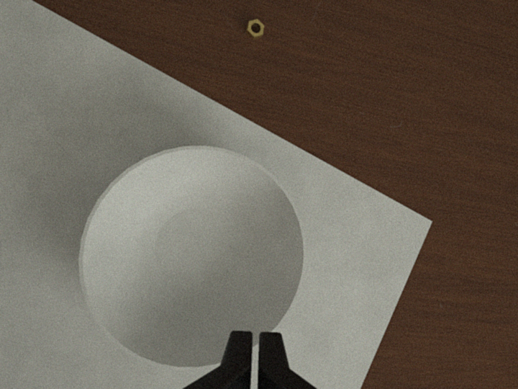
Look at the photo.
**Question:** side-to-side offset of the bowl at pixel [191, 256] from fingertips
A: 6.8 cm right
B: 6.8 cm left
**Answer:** B: 6.8 cm left

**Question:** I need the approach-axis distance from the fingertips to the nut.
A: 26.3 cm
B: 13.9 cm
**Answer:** A: 26.3 cm

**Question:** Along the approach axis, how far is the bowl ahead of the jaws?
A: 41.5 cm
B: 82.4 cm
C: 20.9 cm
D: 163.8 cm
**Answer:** C: 20.9 cm

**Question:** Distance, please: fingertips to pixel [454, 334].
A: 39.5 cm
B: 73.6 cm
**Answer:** A: 39.5 cm

